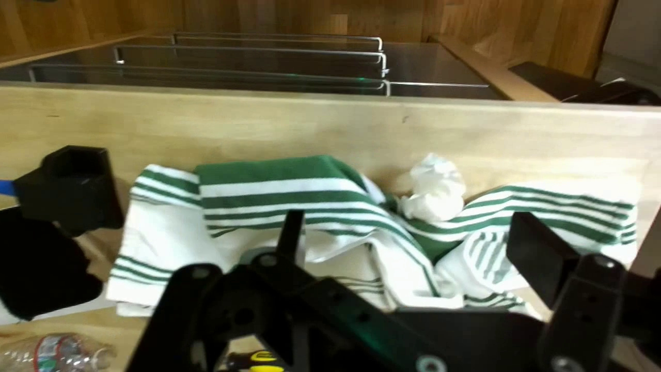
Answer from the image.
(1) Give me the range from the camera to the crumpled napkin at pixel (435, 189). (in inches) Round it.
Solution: About 15 in
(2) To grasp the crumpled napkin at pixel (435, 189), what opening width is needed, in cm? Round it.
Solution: About 6 cm
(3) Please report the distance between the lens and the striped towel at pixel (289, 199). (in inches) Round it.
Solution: About 14 in
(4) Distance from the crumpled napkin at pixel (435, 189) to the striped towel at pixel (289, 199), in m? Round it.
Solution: About 0.14 m
